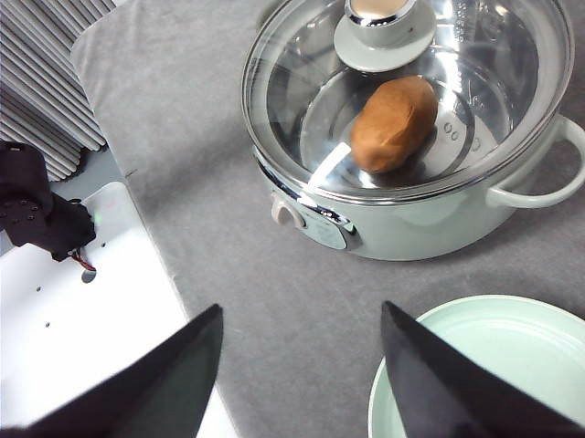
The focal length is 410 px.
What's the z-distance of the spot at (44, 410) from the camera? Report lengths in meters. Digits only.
0.427

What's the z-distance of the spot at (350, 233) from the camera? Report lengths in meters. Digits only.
0.317

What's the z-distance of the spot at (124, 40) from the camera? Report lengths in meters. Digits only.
0.641

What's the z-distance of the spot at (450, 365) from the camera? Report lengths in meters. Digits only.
0.088

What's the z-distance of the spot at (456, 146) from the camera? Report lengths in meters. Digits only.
0.372

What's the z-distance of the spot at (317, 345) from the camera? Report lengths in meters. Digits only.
0.379

